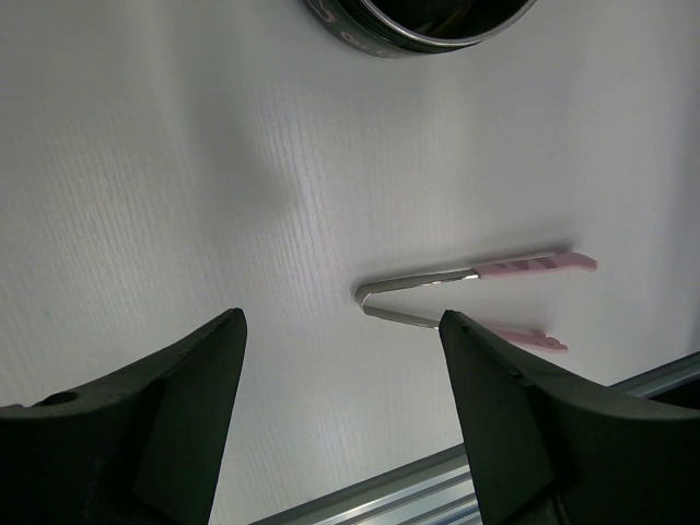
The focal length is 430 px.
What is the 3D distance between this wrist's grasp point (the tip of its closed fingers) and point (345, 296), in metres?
0.124

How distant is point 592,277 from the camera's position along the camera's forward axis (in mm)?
345

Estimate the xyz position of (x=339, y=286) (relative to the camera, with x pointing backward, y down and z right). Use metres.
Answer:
(-0.270, 0.012, -0.008)

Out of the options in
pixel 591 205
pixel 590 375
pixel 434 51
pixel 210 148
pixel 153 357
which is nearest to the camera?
pixel 153 357

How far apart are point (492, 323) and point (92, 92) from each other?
0.948ft

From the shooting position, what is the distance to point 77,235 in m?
0.211

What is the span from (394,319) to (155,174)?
167 mm

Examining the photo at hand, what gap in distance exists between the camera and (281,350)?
10.69 inches

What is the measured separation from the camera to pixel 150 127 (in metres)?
0.206

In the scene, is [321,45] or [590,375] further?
[590,375]

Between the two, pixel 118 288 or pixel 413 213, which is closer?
pixel 118 288

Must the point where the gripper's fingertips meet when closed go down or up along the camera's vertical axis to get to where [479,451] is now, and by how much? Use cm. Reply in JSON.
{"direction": "down", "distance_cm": 2.9}

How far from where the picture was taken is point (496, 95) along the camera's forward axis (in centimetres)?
26.3

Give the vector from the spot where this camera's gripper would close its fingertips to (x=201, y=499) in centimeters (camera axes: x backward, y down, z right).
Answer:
(4.5, 3.8, -3.5)

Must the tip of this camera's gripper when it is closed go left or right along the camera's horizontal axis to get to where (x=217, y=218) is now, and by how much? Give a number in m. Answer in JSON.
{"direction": "left", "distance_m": 0.071}

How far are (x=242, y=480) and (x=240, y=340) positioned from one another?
8.03 inches

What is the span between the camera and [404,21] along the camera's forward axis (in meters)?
0.201

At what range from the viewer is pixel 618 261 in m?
0.349

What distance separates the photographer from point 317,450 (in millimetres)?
309

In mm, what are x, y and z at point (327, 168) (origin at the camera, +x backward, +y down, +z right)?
(-243, -55, -14)

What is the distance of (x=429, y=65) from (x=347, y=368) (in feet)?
0.648

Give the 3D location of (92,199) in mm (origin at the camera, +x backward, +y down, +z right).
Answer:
(-208, -33, -128)

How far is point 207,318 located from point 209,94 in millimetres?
122

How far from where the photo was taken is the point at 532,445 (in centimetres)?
7.9

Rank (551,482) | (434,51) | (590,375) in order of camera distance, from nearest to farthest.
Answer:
1. (551,482)
2. (434,51)
3. (590,375)

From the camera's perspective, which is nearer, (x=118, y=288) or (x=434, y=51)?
(x=434, y=51)

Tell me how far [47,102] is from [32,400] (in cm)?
15.7
